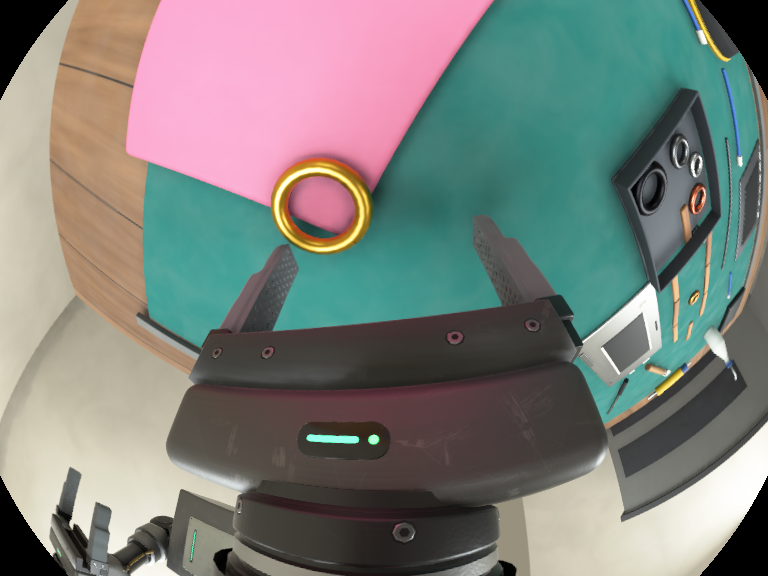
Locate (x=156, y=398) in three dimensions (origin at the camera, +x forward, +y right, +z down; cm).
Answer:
(91.8, -123.6, 60.0)

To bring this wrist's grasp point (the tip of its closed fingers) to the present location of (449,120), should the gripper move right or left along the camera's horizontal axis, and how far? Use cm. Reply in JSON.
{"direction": "right", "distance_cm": 4.0}

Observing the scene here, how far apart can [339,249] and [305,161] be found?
0.185 ft

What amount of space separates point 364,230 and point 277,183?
0.057 metres

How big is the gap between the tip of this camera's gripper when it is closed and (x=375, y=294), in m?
0.064

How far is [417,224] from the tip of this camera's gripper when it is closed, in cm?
3.3

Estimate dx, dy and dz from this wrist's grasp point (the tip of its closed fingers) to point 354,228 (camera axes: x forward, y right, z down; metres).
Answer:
(-0.006, -0.014, -0.007)

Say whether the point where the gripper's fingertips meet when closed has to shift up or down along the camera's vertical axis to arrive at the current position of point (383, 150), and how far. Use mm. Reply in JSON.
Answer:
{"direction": "up", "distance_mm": 46}

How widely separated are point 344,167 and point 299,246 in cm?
5.7

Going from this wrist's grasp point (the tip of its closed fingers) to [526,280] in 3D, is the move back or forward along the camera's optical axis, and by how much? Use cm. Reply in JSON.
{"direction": "back", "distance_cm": 6.3}

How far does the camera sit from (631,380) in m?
0.358

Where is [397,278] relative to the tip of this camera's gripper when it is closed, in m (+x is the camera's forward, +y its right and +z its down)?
(0.044, 0.013, 0.020)

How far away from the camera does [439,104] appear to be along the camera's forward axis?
0.116 m

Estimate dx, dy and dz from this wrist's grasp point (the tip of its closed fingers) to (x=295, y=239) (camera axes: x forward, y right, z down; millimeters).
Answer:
(-2, -51, -2)

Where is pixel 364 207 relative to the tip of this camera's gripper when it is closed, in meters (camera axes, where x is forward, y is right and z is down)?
(-0.016, -0.008, -0.017)

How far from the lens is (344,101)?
10.6 cm

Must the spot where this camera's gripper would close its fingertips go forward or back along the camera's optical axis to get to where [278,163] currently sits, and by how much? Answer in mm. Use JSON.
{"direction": "back", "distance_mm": 24}

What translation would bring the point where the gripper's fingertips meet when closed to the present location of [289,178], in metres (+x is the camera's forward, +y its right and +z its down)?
(-0.028, -0.048, -0.031)

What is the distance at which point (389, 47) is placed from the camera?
0.284ft

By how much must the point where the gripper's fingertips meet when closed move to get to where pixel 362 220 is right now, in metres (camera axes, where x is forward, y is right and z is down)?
(-0.011, -0.010, -0.010)
